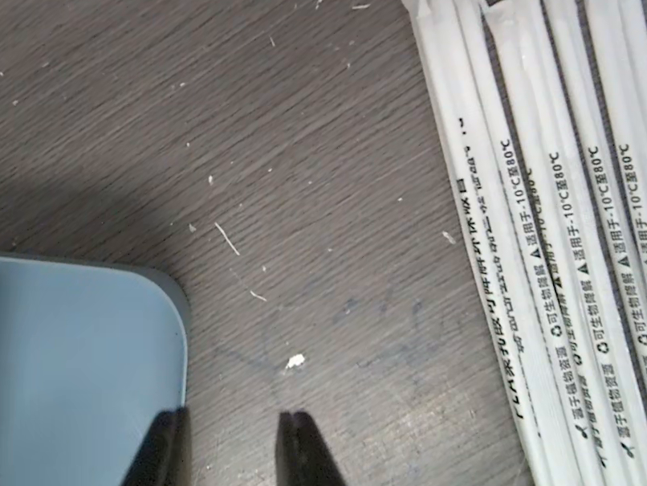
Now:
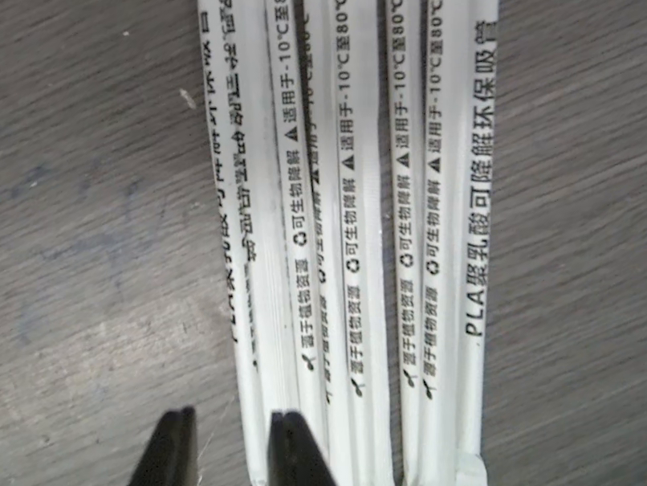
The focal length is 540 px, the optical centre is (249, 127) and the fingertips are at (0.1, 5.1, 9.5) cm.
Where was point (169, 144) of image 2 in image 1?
[440, 271]
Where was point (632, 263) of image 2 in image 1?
out of view
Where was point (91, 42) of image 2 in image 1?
[377, 208]
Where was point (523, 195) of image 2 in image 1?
out of view
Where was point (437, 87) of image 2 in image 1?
[638, 204]
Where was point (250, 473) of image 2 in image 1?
out of view
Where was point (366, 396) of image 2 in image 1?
[636, 457]
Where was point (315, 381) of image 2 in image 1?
[589, 448]
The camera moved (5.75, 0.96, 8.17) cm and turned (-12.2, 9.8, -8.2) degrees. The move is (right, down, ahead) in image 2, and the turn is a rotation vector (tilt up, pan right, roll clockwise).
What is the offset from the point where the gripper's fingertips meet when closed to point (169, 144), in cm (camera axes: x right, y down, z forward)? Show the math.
In image 1: (440, 271)
Lens distortion: small
Without the rotation = (440, 271) rotated by (12.2, -9.8, 8.2) degrees = (324, 167)
Disparity in x = 324 - 169 = 155 px
Pixels from centre = 324 - 249 = 75 px
Depth = (focal length × move right - pixels from centre × move ahead) / disparity = (540 × 5.75 - 75 × 8.17) / 155 = (3105 - 612.75) / 155 = 2492.25 / 155 = 16.1 cm
Right of the camera = (x - centre x) × depth / focal length = (169 - 249) × 16.1 / 540 = -2.4 cm
Down from the camera = (y - centre y) × depth / focal length = (144 - 127) × 16.1 / 540 = 0.5 cm
From the fingertips = (right, down, depth) - fingertips = (-2.4, 0.5, 16.1) - (0.1, 5.1, 9.5) = (-2.5, -4.6, 6.6) cm
Between the fingers? no
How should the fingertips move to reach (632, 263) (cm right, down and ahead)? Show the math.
In image 1: out of view, so can't triangulate
Depth by eye ≈ 16.8 cm
Right of the camera ≈ 11.9 cm
Down from the camera ≈ 3.9 cm
From the fingertips = (right, down, depth) - fingertips = (11.9, 3.9, 16.8) - (0.1, 5.1, 9.5) = (11.8, -1.2, 7.3) cm
Between the fingers? no
